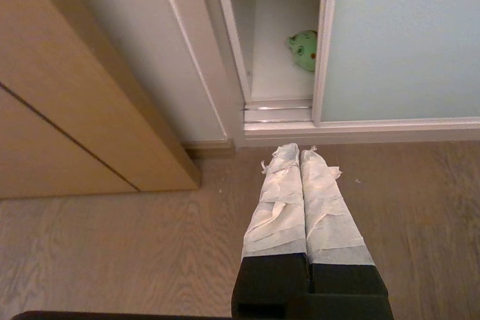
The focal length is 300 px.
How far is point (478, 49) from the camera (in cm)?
56.4
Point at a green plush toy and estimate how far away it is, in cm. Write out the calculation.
Location: (303, 40)
Edges: (301, 67), (303, 31)
Size in the image = √((303 - 301)² + (67 - 31)²) = 36 px
Real size ≈ 9.9 cm
Distance from the camera = focal length × real size / size in the image = 300 × 9.9 / 36 = 82.5 cm
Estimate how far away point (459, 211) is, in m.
0.729
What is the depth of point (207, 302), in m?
0.685
